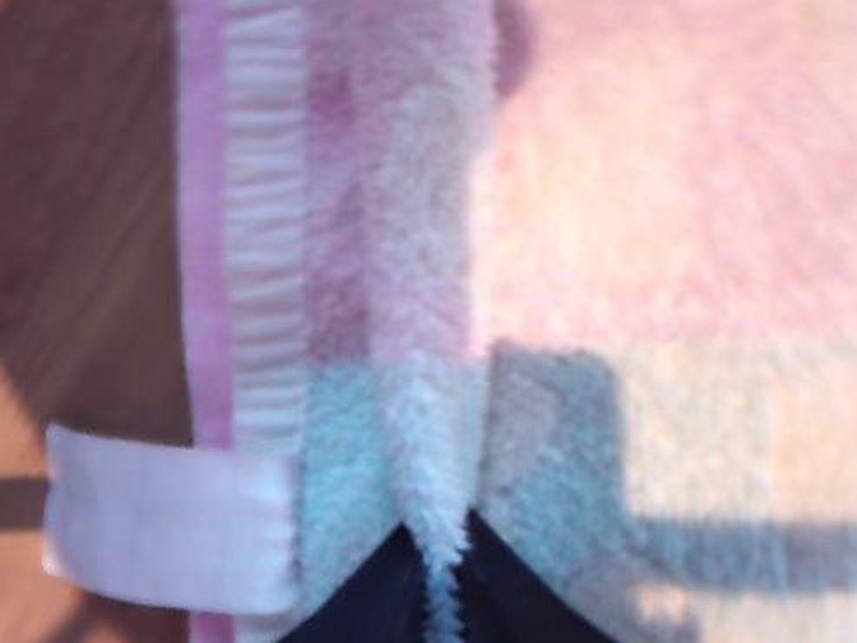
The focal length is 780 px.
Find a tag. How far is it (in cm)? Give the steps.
Position in the image: (169, 517)
Endpoints: (46, 508), (292, 541)
Span in pixels = sqrt((292 - 46)^2 + (541 - 508)^2) = 248 px
Physical span ≈ 4.8 cm
Distance = focal length * physical span / span in pixels = 780 * 4.8 / 248 = 15.1 cm
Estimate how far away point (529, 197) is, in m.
0.145
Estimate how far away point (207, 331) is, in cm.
14.7
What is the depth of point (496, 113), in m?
0.140
